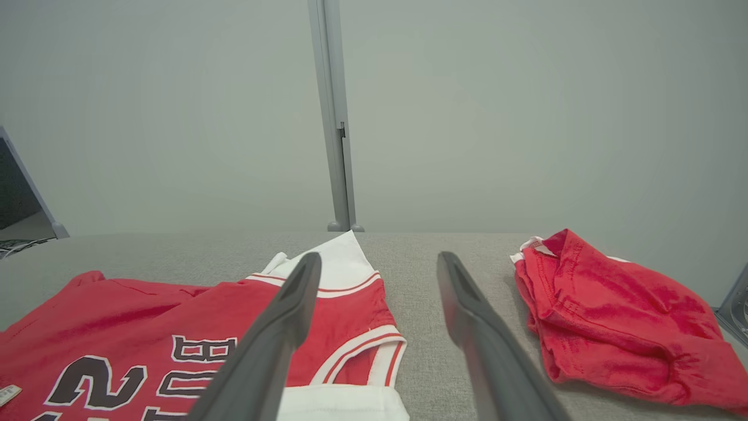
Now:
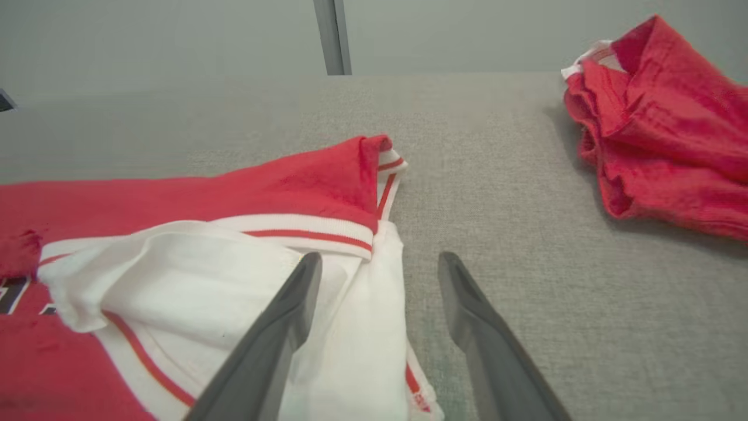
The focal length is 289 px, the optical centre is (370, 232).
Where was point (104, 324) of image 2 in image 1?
out of view
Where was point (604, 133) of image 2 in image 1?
[539, 315]
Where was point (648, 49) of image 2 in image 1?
[564, 251]
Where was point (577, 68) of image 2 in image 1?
[521, 255]
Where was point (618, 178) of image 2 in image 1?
[551, 350]
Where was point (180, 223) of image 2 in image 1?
hidden
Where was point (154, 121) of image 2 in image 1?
[207, 277]
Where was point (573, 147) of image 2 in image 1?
[525, 315]
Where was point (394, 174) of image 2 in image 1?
[399, 347]
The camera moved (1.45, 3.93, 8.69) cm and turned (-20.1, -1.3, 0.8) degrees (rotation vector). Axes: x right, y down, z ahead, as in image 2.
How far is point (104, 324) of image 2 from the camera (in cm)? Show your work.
Same point in image 1: out of view, so can't triangulate
Depth ≈ 11.7 cm
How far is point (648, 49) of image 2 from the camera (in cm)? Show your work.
Same point in image 1: (564, 251)
Lens distortion: too large to triangulate
Depth ≈ 17.8 cm
